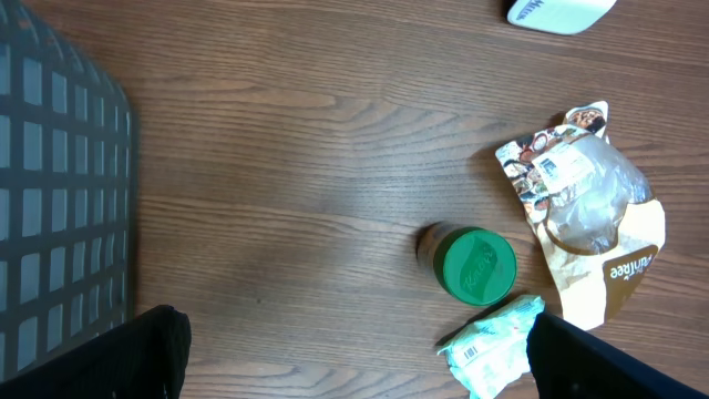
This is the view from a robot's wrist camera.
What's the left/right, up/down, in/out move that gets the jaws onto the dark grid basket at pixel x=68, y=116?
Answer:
7.0 in to the left; 0.9 in up; 5.9 in forward
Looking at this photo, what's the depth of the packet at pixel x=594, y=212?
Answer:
14.1 in
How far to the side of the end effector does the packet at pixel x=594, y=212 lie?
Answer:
9.4 in to the right
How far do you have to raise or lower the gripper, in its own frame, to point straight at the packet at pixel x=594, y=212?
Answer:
3.8 in down
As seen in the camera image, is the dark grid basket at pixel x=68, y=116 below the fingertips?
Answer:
no
